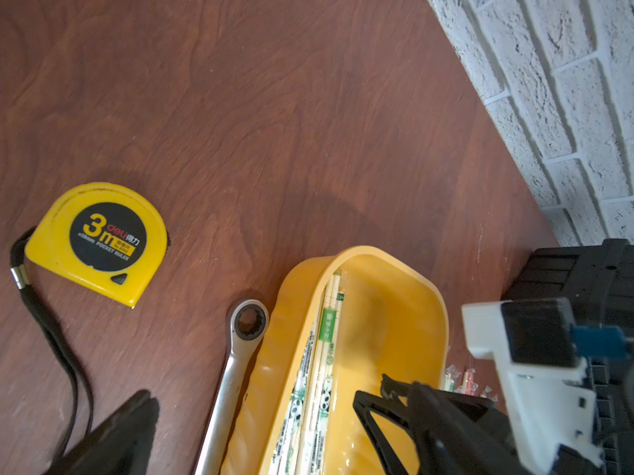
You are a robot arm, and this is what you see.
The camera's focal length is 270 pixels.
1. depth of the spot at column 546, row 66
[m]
0.417
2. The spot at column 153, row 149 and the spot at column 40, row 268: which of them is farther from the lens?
spot at column 153, row 149
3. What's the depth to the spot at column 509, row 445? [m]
0.167
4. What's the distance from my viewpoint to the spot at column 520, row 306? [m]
0.163
